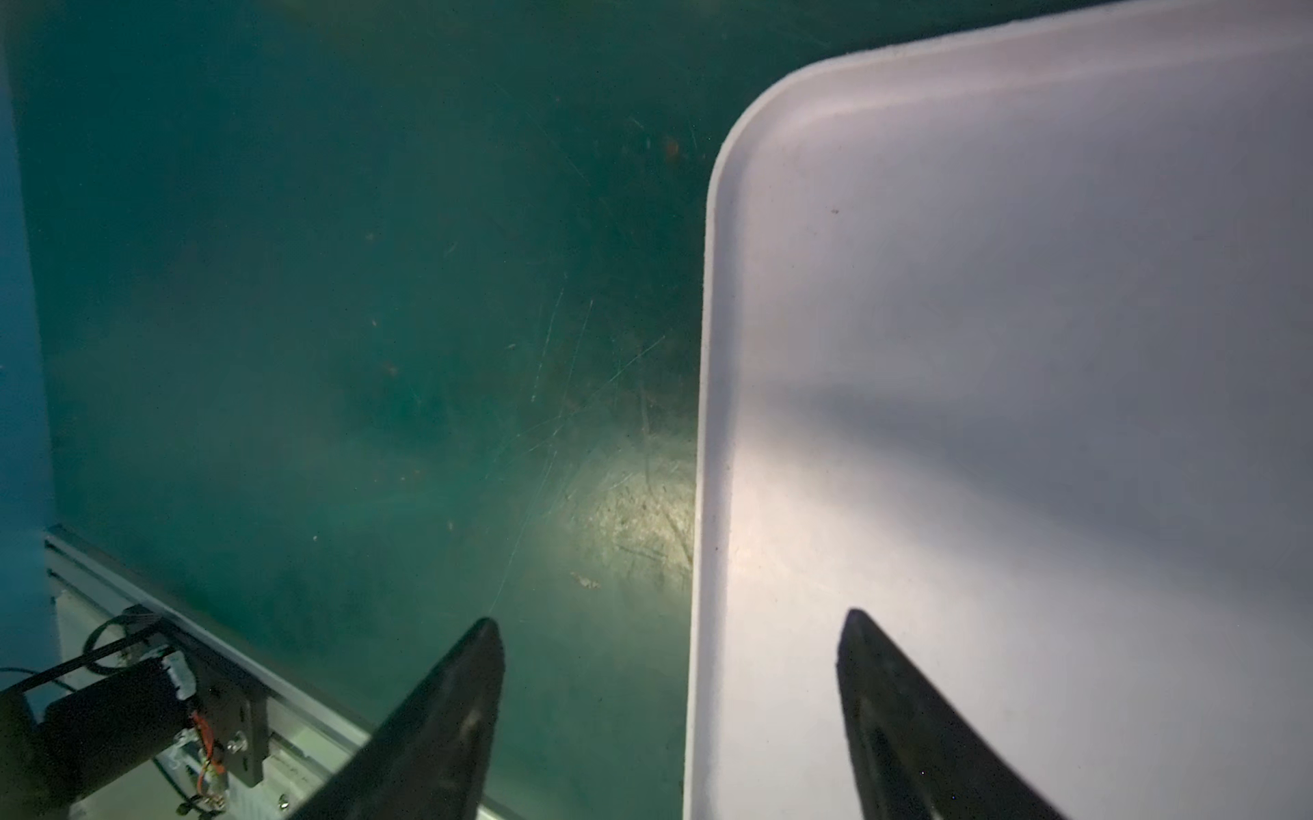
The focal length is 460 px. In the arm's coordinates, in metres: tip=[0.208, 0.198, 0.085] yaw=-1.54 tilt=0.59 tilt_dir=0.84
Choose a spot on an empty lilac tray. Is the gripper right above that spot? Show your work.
Empty lilac tray: pixel (996, 356)
Where the gripper would land: (746, 516)
Offset right in the picture ≈ 0.069 m
Offset up in the picture ≈ 0.053 m
Picture right, in the arm's axes = (cos(yaw), sin(yaw)) = (cos(-1.54), sin(-1.54)) = (0.031, -1.000)
Picture up, in the arm's axes = (-sin(yaw), cos(yaw)) = (1.000, 0.031)
Move = offset right × picture right + offset up × picture up = 0.069 × (0.031, -1.000) + 0.053 × (1.000, 0.031) = (0.055, -0.067) m
New position = tip + move = (0.208, 0.198) + (0.055, -0.067) = (0.263, 0.131) m
Length of the move = √(0.055² + (-0.067)²) = 0.087 m
Lined up (within 0.02 m)? 0.087 ≥ 0.02, so no
